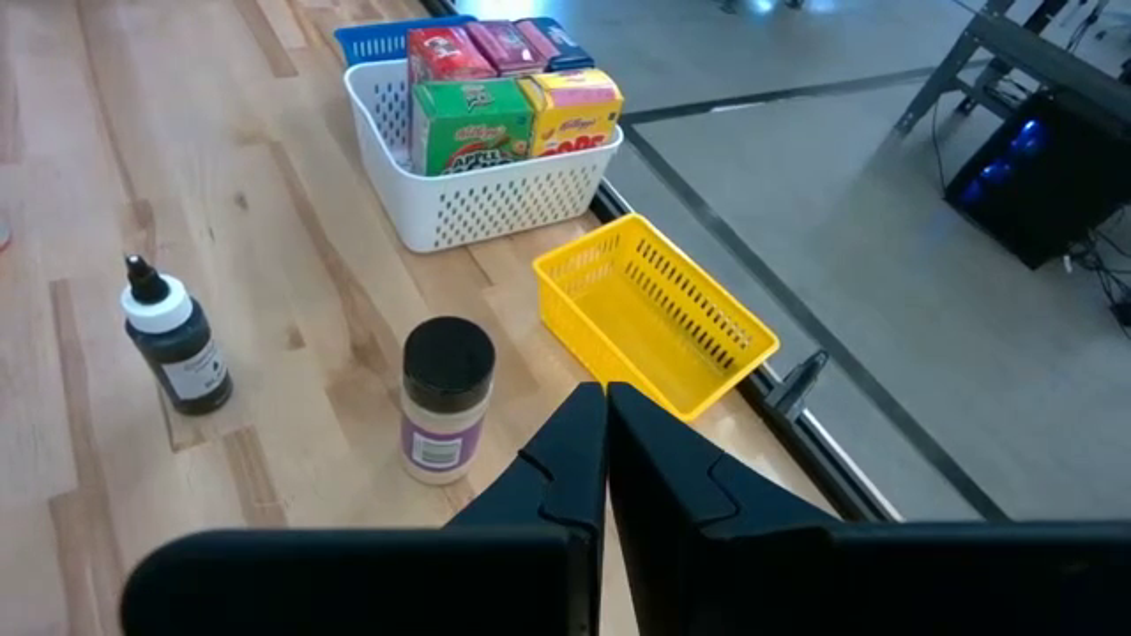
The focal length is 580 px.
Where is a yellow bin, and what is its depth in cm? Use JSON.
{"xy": [661, 334], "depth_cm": 45.5}
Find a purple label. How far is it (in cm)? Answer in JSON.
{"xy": [437, 451], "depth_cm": 31.7}
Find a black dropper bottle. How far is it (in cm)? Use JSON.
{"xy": [166, 324], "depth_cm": 28.0}
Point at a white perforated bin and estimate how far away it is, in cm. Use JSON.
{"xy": [462, 209], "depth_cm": 42.5}
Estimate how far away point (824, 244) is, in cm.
199.2
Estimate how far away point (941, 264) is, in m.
2.054
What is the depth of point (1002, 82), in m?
2.507
